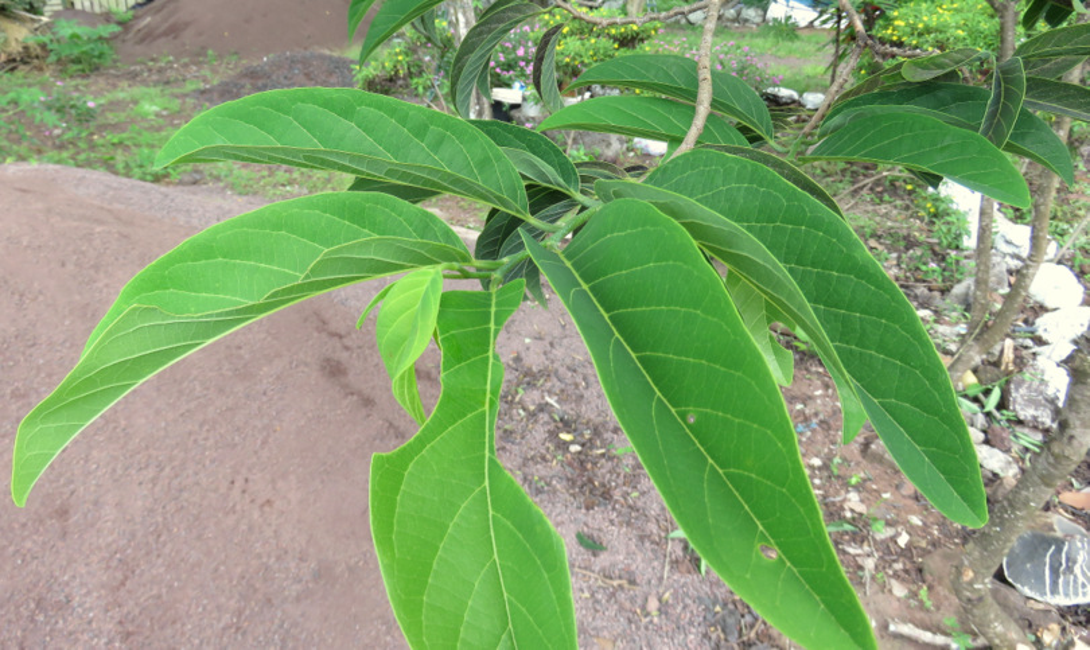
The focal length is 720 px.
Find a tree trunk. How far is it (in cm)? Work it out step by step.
Location: (1026, 272)
Opposite edges: (956, 382), (1082, 65)
Apparent size = √((1082 − 956)² + (382 − 65)²) = 341 px
Actual size ≈ 80.7 cm
Distance = focal length × actual size ÷ apparent size = 720 × 80.7 ÷ 341 = 170.4 cm
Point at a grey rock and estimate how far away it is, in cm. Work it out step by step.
Location: (1039, 393)
Opposite edges: (1028, 424), (1051, 362)
Apparent size = √((1051 − 1028)² + (424 − 362)²) = 66 px
Actual size ≈ 18.4 cm
Distance = focal length × actual size ÷ apparent size = 720 × 18.4 ÷ 66 = 200.7 cm
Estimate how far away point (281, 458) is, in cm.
170.6
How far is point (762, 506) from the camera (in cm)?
52.3
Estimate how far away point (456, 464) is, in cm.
57.5
